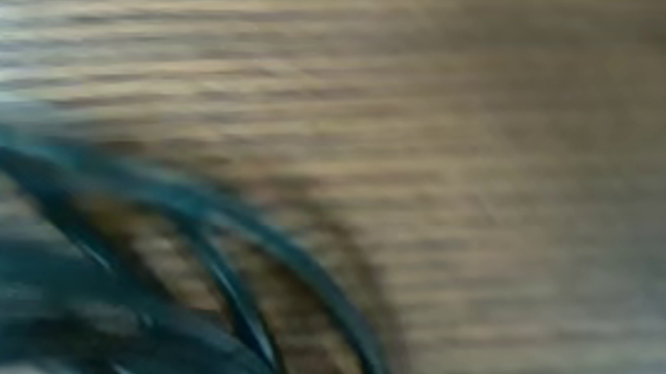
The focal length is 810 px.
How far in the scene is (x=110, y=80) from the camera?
0.325 feet

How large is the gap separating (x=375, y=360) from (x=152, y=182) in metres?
0.04

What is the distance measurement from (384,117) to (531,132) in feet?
0.07

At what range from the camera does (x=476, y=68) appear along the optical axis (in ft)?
0.35

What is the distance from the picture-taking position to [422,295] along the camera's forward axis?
0.354ft

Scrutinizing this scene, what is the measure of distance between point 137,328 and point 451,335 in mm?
42

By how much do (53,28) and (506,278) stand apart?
0.07 metres

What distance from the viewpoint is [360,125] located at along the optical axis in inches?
4.10

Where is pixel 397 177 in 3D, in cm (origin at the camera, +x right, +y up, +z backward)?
(0.8, 0.1, -10.6)

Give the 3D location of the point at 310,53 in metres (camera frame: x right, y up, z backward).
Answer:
(-0.003, 0.017, -0.102)

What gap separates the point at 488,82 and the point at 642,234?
0.100 feet

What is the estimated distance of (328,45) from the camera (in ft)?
0.34

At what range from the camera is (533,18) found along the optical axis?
0.347 ft

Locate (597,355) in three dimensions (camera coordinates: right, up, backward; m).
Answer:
(0.037, -0.024, -0.113)

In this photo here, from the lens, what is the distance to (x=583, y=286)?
11.1 centimetres

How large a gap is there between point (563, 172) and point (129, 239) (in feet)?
0.19

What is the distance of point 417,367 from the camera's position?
109 millimetres

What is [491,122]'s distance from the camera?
0.350 feet
